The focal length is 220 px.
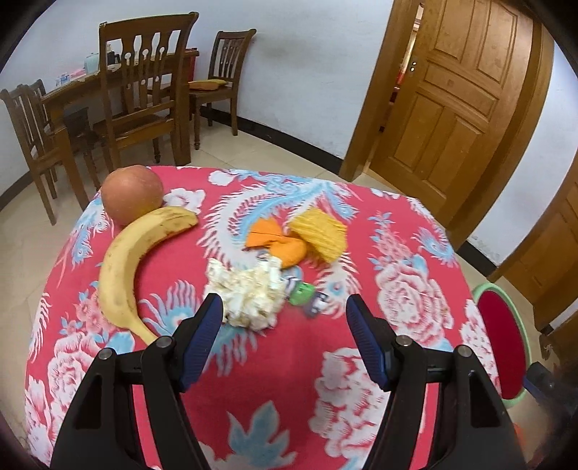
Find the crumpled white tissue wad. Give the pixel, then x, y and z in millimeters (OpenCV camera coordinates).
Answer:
(251, 298), at (-25, 41, 151)

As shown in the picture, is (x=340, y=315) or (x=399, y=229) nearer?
(x=340, y=315)

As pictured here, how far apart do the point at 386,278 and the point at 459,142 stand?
4.739ft

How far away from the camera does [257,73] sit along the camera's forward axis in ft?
4.331

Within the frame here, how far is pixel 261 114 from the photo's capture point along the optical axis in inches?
60.63

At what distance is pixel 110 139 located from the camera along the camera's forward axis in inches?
24.85

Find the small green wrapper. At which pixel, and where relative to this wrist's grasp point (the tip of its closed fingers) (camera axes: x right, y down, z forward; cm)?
(301,293), offset (1.3, 1.2, 5.8)

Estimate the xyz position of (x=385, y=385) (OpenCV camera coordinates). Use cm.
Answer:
(3.5, 5.2, 6.2)

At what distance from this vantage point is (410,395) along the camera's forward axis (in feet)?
0.152

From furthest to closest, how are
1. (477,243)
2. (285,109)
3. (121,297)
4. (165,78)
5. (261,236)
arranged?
(285,109) > (477,243) > (165,78) > (261,236) > (121,297)

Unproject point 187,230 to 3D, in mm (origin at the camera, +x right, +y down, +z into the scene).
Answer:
(-111, -11, 231)

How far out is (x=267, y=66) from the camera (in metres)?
1.250

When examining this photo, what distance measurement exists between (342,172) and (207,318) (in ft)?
4.908

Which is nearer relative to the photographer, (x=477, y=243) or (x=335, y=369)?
(x=335, y=369)

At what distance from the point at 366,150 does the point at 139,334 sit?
4.992 feet

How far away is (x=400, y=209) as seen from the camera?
34.6 centimetres

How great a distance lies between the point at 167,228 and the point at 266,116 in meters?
1.630

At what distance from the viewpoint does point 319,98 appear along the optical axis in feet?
4.028

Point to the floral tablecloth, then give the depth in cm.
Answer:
[289, 380], 15.1 cm

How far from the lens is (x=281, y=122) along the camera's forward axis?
1495 mm

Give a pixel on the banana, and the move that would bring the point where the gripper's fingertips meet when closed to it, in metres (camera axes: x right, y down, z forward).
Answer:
[130, 260], offset (-0.140, -0.016, 0.032)
